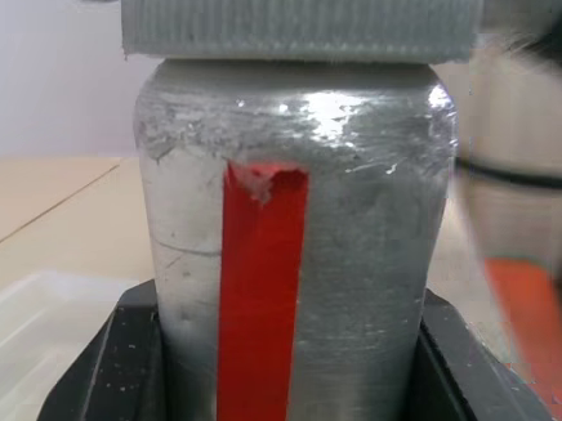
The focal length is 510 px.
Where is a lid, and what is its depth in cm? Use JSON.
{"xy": [257, 12], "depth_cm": 5.6}
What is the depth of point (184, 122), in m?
0.061
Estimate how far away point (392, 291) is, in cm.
6.4
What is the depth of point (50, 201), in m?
0.503
